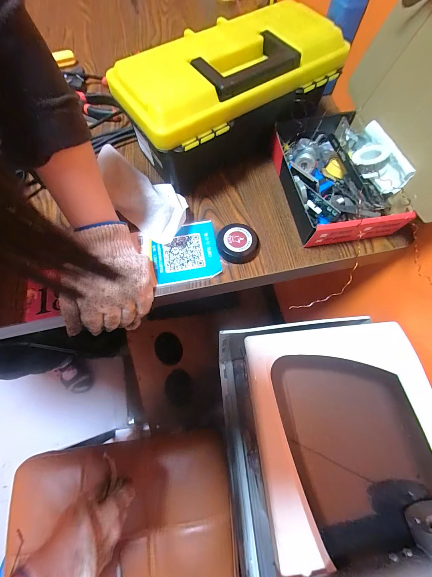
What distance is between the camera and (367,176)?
313mm

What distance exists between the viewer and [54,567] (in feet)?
0.844

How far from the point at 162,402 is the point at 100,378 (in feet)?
1.103

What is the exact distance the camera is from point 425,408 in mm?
340

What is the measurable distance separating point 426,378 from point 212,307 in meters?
0.631

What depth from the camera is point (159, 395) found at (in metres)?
0.756

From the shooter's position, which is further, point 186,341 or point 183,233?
point 186,341

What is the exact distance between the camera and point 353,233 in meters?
0.304

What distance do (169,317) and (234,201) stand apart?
577mm

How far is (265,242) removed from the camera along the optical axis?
334mm

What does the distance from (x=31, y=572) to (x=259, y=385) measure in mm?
317

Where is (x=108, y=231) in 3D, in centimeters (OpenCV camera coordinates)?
(-12.7, -6.7, 28.1)

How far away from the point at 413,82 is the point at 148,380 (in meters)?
0.859

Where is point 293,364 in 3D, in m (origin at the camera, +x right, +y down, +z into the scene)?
(0.120, 0.118, 0.372)

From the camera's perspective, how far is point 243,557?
532 millimetres

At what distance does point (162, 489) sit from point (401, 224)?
62.3 cm

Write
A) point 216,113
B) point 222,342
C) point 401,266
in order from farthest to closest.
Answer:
point 222,342 → point 401,266 → point 216,113

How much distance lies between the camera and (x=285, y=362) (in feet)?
1.218

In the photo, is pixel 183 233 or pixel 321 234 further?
pixel 183 233

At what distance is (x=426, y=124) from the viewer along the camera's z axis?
1.176 feet

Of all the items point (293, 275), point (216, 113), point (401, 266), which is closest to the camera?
point (216, 113)

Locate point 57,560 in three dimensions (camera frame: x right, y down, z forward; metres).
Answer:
(-0.174, 0.298, 0.262)

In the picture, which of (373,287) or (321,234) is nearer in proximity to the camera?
(321,234)
